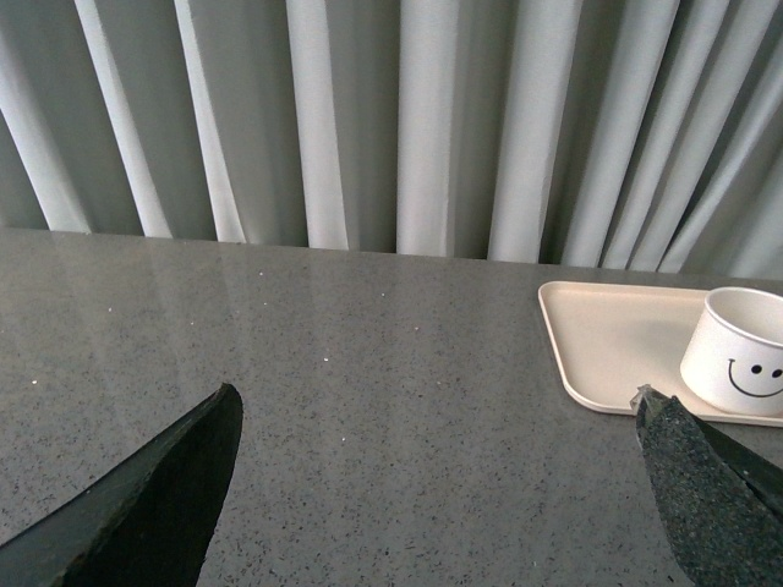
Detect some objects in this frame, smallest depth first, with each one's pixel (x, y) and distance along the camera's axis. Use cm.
white smiley cup: [733, 358]; 41.0 cm
beige tray: [608, 340]; 52.5 cm
gray curtain: [644, 135]; 57.5 cm

